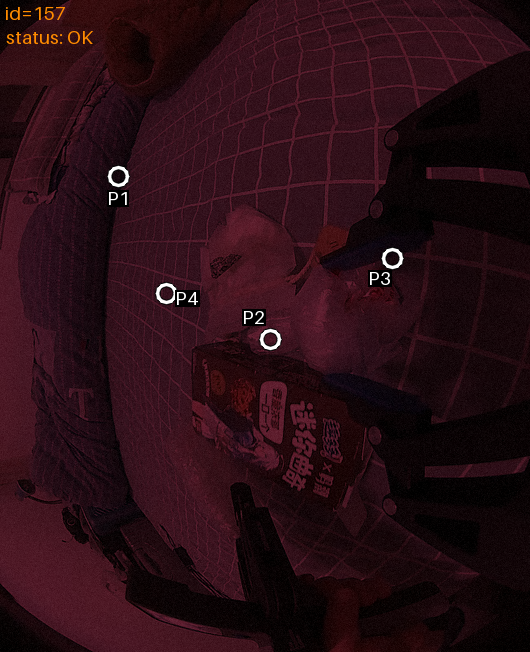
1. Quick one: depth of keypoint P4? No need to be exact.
approx. 347 millimeters
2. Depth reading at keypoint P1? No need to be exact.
approx. 518 millimeters
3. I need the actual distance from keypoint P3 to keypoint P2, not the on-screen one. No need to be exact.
approx. 93 millimeters
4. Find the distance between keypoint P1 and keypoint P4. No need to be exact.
approx. 473 millimeters
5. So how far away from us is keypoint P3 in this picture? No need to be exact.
approx. 142 millimeters
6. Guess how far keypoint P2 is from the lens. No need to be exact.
approx. 151 millimeters
